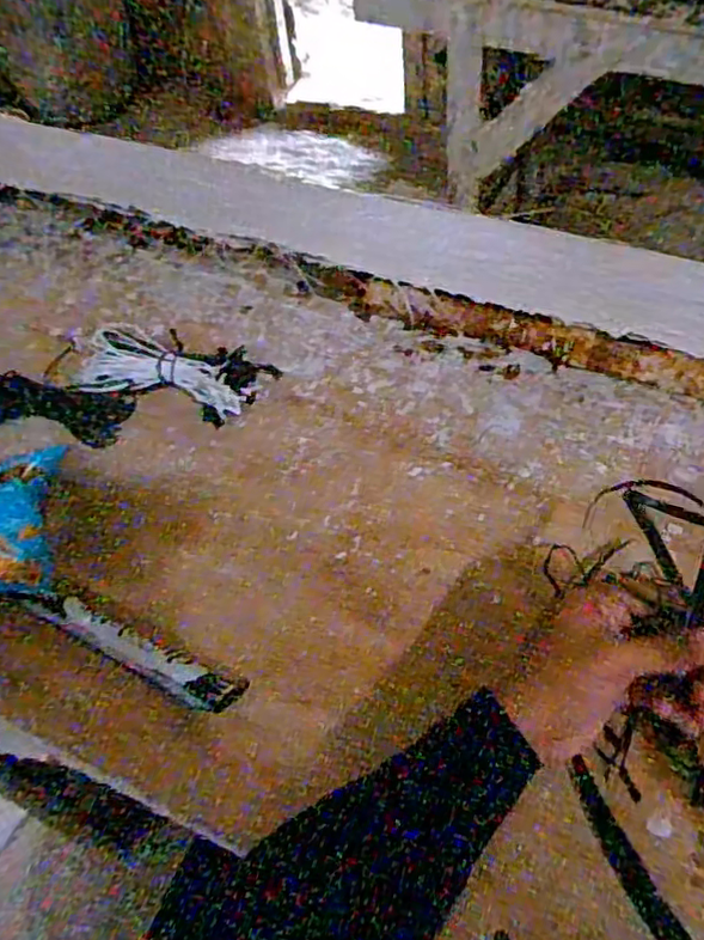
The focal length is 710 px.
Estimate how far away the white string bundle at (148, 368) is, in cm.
59.5
